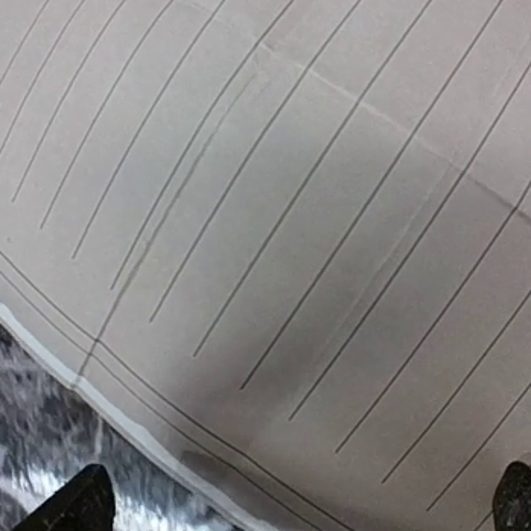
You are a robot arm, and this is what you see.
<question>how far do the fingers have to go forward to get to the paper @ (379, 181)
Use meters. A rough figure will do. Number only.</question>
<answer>0.04</answer>
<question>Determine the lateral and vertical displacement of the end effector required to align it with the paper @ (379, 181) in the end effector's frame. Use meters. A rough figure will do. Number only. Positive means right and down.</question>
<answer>(0.01, -0.05)</answer>
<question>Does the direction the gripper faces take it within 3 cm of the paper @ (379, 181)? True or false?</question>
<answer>false</answer>
